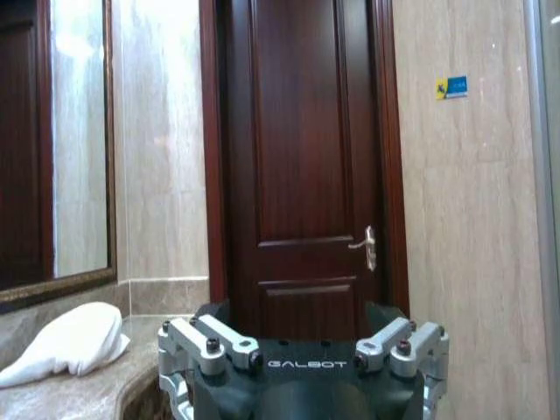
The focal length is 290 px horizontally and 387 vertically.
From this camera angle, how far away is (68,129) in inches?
50.52

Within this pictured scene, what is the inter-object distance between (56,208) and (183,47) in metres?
0.783

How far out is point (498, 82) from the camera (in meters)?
1.107

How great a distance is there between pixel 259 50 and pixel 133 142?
25.44 inches

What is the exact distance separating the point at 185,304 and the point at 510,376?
1282 mm

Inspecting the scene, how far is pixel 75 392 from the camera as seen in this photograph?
2.185 ft

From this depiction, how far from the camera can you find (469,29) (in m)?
1.125

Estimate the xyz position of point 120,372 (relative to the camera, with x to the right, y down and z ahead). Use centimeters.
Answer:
(-43.1, 30.9, 75.0)

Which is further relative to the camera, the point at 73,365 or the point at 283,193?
the point at 283,193

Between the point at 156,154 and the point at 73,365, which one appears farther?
the point at 156,154

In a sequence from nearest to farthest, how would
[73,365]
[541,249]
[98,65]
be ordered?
1. [73,365]
2. [541,249]
3. [98,65]

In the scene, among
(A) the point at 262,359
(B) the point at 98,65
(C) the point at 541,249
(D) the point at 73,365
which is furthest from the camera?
(B) the point at 98,65

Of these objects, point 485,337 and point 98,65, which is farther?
point 98,65

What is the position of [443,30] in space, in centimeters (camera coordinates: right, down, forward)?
(64.0, -55.9, 113.6)

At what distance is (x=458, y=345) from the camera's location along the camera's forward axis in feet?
3.582

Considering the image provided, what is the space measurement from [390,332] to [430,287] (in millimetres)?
1099

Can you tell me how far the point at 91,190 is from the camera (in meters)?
1.270

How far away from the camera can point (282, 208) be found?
4.185 ft

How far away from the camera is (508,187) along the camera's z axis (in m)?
1.091

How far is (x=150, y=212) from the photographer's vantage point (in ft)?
4.084

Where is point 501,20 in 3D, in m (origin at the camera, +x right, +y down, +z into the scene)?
(0.856, -0.575, 1.112)

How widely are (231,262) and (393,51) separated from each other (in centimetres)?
94.4

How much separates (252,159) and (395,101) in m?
0.629
